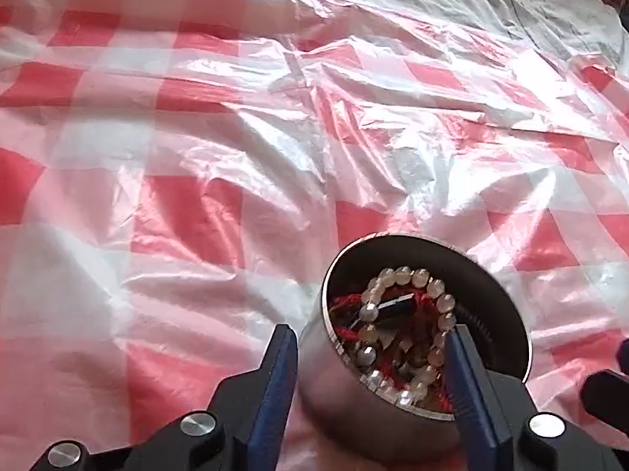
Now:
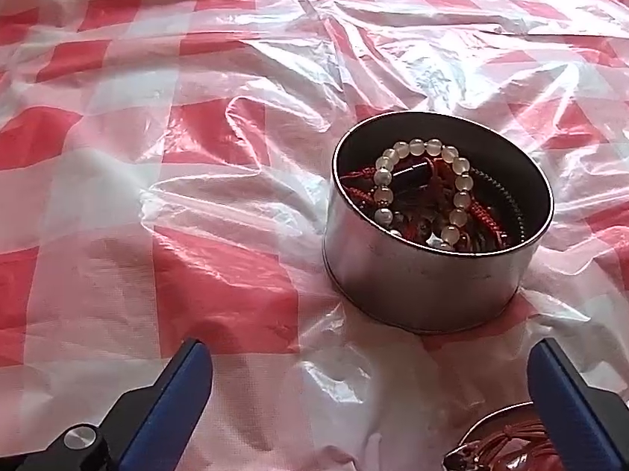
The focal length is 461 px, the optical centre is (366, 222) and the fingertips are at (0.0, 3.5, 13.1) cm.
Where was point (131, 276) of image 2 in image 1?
[103, 398]
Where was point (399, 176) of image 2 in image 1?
[384, 309]
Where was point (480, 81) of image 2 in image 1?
[461, 182]
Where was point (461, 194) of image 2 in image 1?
[442, 334]
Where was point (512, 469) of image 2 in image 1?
out of view
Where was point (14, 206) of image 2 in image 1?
out of view
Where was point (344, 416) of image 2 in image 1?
out of view
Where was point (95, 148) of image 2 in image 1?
[59, 223]
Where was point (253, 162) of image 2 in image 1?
[227, 262]
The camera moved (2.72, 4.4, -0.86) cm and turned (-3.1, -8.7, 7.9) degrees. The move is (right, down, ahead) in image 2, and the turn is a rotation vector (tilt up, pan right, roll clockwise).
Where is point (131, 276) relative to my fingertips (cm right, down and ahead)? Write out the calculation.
In image 1: (103, 398)
Lens distortion: too large to triangulate
Depth by eye ≈ 15.7 cm
Right of the camera ≈ -8.9 cm
Down from the camera ≈ 2.0 cm
Offset = (right, down, depth) - fingertips = (-8.9, 2.0, 15.7) - (0.0, 3.5, 13.1) = (-8.9, -1.5, 2.6) cm
Would closing now pinch that exact spot? no
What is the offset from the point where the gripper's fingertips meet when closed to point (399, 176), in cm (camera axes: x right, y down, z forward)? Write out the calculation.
In image 1: (384, 309)
Lens distortion: small
Corrected for the turn = (384, 309) rotated by (3.1, 8.7, -7.9) degrees = (465, 277)
Parallax in y = 277 - 176 = 101 px
Pixels from centre = 277 - 222 = 55 px
Depth = (focal length * move down - pixels from centre * move ahead) / parallax = (461 * 4.4 - 55 * (-0.86)) / 101 = (2028.4 - (-47.3)) / 101 = 2075.7 / 101 = 20.6 cm
Right of the camera = (x - centre x) * depth / focal length = (399 - 366) * 20.6 / 461 = 1.5 cm
Down from the camera = (y - centre y) * depth / focal length = (176 - 222) * 20.6 / 461 = -2.1 cm
Offset = (right, down, depth) - fingertips = (1.5, -2.1, 20.6) - (0.0, 3.5, 13.1) = (1.5, -5.6, 7.5) cm
Would closing now pinch that exact spot? no
